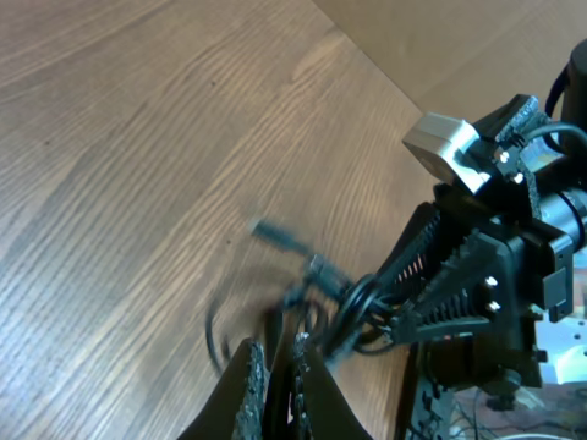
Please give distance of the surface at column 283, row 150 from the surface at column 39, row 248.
0.341m
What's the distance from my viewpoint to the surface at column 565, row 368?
0.413m
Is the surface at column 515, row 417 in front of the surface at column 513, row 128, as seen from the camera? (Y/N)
N
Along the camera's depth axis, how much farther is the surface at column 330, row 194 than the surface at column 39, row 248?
0.259m
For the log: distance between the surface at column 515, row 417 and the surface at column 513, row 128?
1.805m
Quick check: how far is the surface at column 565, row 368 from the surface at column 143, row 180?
0.489m
